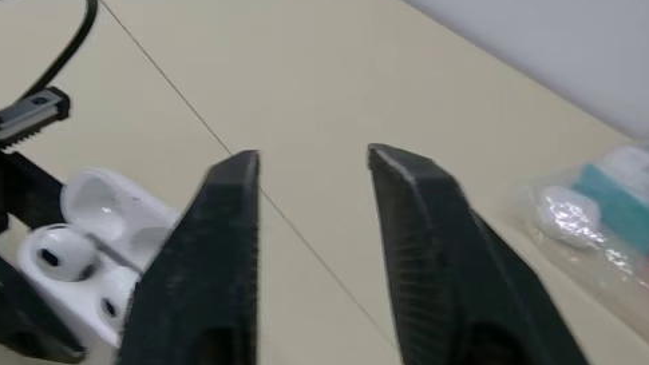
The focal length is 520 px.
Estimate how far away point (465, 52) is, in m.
0.63
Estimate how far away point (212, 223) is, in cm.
7.1
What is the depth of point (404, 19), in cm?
67.2
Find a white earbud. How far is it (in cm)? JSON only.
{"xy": [64, 254], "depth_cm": 14.4}
